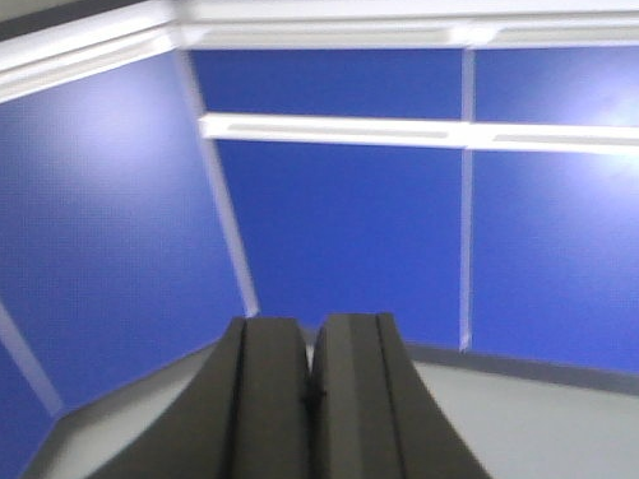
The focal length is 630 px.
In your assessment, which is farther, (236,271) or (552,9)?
(236,271)

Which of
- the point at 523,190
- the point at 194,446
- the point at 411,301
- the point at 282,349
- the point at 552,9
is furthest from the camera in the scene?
the point at 411,301

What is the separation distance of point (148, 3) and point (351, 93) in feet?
0.951

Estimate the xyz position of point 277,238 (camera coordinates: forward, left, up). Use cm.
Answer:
(107.2, 7.2, 0.1)

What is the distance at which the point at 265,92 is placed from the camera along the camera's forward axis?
879mm

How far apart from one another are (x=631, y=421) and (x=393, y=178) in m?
0.566

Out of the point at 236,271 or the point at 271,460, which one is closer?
the point at 271,460

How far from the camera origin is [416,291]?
1065 millimetres

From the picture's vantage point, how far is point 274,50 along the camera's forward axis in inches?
32.70

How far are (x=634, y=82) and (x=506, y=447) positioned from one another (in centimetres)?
61.2

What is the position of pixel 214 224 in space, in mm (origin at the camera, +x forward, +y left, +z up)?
(1053, 175, 24)

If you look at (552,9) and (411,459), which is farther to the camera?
(552,9)

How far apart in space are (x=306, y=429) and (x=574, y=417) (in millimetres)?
1101

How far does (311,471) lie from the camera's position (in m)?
0.081

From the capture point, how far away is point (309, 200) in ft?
3.258

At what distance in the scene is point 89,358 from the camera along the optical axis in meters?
1.075

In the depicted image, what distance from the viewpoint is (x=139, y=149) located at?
2.999 ft

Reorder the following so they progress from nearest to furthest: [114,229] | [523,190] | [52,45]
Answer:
1. [52,45]
2. [523,190]
3. [114,229]

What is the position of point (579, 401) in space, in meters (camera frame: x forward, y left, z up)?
(1.091, -0.437, -0.272)

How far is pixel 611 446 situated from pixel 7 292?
0.958 meters

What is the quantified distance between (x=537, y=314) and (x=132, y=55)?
2.387 ft

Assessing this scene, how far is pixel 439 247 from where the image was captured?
986 mm

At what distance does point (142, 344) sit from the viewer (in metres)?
1.114
